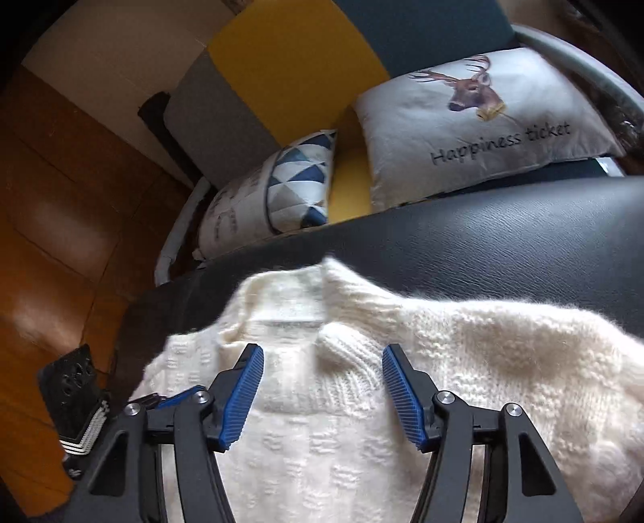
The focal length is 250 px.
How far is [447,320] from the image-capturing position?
0.347 ft

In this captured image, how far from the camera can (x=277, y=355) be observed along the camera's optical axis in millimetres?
160

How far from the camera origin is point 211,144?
2.357ft

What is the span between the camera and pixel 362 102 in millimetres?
435

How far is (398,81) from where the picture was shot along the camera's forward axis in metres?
0.36

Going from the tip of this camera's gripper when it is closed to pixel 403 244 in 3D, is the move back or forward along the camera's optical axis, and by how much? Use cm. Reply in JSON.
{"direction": "forward", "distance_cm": 3.4}

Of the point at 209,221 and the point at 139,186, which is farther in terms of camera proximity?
the point at 139,186

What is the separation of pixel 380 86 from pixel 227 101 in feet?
1.51

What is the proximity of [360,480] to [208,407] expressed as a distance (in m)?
0.09

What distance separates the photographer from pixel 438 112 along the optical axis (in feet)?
1.00

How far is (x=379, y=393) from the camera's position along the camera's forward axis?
0.11 m

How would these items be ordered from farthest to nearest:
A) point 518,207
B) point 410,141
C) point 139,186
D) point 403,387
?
point 139,186
point 410,141
point 518,207
point 403,387

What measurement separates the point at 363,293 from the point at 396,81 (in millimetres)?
490

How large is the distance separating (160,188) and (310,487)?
154.0 cm

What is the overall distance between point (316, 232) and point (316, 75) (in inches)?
20.43

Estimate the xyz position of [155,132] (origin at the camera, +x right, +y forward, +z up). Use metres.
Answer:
(-0.719, 0.758, 0.656)

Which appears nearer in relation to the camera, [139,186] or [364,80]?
[364,80]

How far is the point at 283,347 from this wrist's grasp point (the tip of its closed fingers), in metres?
0.04

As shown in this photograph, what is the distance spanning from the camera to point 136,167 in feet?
3.31

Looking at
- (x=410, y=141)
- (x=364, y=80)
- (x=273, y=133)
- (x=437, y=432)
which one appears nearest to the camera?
(x=437, y=432)

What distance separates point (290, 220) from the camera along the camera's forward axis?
50.3 cm

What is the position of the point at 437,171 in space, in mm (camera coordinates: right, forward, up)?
(190, 344, 181)

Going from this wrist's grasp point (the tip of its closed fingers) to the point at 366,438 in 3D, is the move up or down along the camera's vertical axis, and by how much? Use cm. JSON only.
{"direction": "down", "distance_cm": 4.2}

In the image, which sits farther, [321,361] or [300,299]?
[300,299]

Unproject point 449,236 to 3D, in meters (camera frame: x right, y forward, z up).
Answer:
(0.083, 0.144, 0.030)

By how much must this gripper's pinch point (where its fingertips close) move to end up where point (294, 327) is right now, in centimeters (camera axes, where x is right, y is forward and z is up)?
(-1.9, 3.8, 0.6)

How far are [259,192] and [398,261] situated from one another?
1.575 ft
